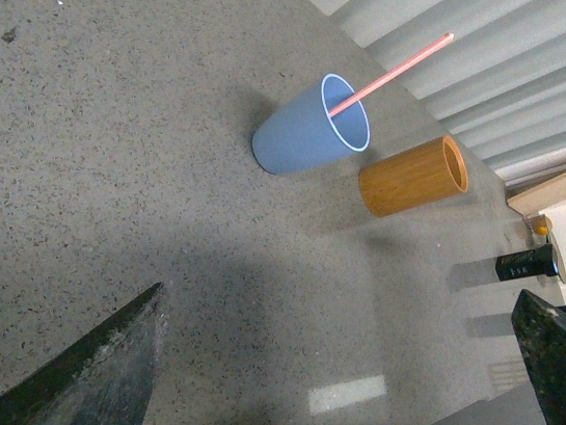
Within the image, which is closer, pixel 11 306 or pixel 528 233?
pixel 11 306

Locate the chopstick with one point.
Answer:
(393, 72)

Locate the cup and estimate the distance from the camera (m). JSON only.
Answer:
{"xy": [312, 137], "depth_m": 0.374}

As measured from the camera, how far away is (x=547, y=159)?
125.7 centimetres

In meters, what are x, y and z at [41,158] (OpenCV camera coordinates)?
(-0.155, -0.034, 0.269)

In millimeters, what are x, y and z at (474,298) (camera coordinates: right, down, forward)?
(384, 175, 817)

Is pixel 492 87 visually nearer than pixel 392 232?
No

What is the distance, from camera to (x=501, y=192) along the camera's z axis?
1337 millimetres

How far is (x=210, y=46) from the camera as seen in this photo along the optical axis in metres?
0.429

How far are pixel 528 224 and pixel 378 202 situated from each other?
1172mm

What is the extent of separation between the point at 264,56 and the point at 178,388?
1.238 ft

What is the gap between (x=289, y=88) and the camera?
0.521 m

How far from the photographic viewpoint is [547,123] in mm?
1071

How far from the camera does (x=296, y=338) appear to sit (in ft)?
1.303

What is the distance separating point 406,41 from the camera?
0.761 m

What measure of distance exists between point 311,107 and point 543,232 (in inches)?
52.81

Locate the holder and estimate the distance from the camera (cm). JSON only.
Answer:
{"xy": [413, 176], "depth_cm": 54.0}

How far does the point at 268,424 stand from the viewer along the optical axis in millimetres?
338

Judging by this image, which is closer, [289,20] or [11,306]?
[11,306]

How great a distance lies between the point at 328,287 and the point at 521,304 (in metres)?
0.372

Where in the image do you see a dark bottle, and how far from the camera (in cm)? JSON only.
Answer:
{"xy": [528, 265], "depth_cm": 93.2}
